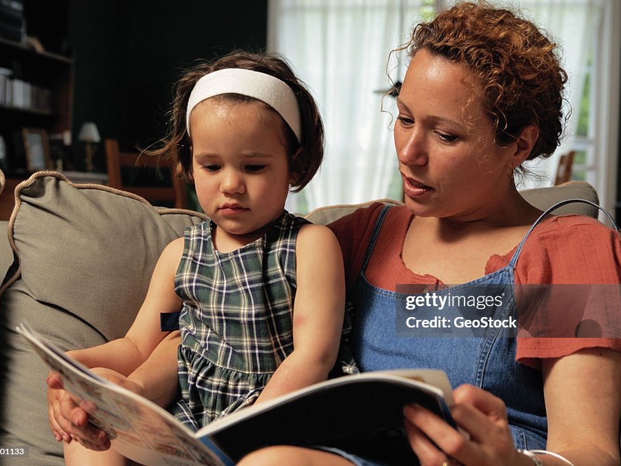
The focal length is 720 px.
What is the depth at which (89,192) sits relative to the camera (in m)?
1.46

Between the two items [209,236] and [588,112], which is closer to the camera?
[209,236]

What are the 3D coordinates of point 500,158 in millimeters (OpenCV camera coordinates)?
(309, -122, 1166)

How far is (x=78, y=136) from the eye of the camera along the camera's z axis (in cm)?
653

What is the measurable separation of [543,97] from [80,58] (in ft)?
19.9

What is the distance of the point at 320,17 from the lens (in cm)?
648

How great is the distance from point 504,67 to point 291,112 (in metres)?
0.35

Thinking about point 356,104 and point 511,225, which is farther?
point 356,104

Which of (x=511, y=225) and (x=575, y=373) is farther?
(x=511, y=225)

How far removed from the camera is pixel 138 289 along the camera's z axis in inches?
54.1

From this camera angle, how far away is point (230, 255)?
1206 mm

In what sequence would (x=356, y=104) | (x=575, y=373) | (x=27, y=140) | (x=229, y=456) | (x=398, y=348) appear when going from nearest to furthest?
1. (x=229, y=456)
2. (x=575, y=373)
3. (x=398, y=348)
4. (x=27, y=140)
5. (x=356, y=104)

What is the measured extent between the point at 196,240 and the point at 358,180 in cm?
522

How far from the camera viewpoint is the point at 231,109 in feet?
3.79

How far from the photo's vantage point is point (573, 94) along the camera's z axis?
19.7ft

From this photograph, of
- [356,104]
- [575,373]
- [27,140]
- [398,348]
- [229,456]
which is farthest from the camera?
[356,104]

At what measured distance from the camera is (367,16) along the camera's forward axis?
20.9 feet

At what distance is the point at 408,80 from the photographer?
3.85 ft

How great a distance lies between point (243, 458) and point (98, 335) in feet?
1.91

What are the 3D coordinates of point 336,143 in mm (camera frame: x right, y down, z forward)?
(229, -799, 6450)

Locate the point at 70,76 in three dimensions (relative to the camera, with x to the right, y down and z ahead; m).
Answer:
(-1.94, -1.27, 5.87)

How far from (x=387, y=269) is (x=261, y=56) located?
1.44ft

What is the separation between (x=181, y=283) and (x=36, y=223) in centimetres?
35
